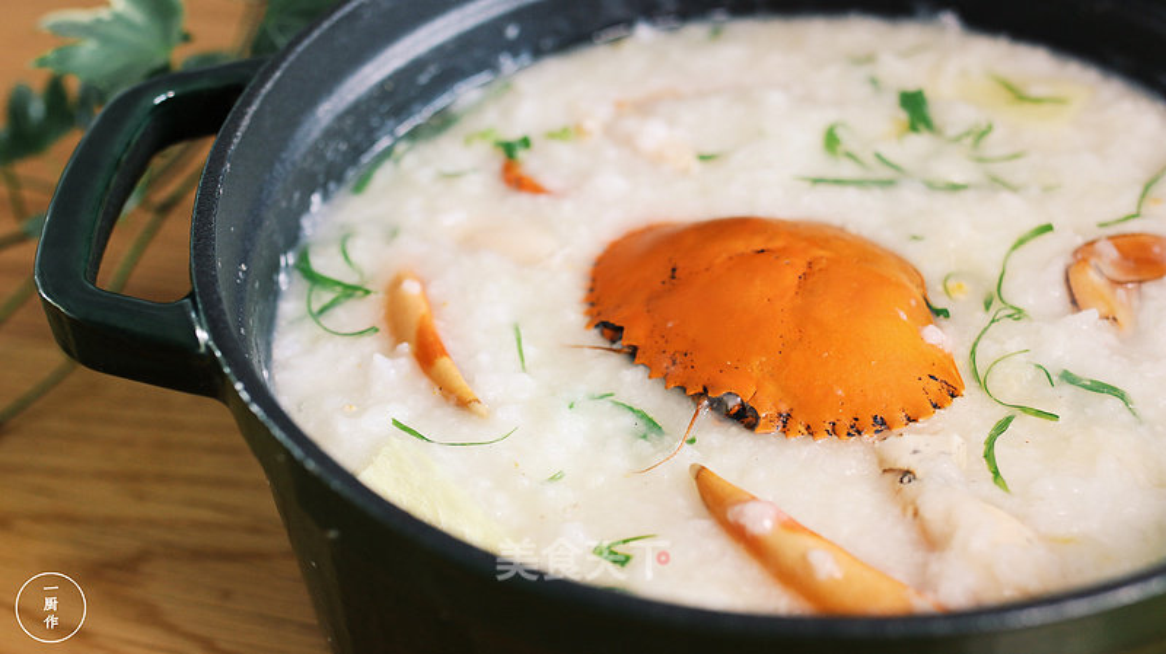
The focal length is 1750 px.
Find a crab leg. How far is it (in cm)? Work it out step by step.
Location: (806, 555)
Edge pixels: (693, 474), (940, 608)
Apparent size = sqrt((940 - 693)**2 + (608 - 474)**2) = 281 px
True size ~ 6.5 cm
Depth = focal length * true size / apparent size = 1750 * 6.5 / 281 = 40.5 cm
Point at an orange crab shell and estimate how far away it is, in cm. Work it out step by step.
Location: (776, 322)
Edge pixels: (592, 273), (962, 380)
Apparent size = sqrt((962 - 592)**2 + (380 - 273)**2) = 385 px
True size ~ 10.0 cm
Depth = focal length * true size / apparent size = 1750 * 10.0 / 385 = 45.5 cm
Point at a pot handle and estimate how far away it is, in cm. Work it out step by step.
Location: (95, 217)
Edge pixels: (107, 372), (153, 80)
Apparent size = sqrt((153 - 107)**2 + (372 - 80)**2) = 296 px
True size ~ 7.2 cm
Depth = focal length * true size / apparent size = 1750 * 7.2 / 296 = 42.6 cm
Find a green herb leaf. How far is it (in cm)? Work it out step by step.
Location: (446, 443)
Edge pixels: (392, 424), (507, 437)
Apparent size = sqrt((507 - 392)**2 + (437 - 424)**2) = 116 px
True size ~ 3.0 cm
Depth = focal length * true size / apparent size = 1750 * 3.0 / 116 = 45.3 cm
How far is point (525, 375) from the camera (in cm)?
46.7
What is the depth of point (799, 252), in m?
0.468
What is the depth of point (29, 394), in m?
0.557
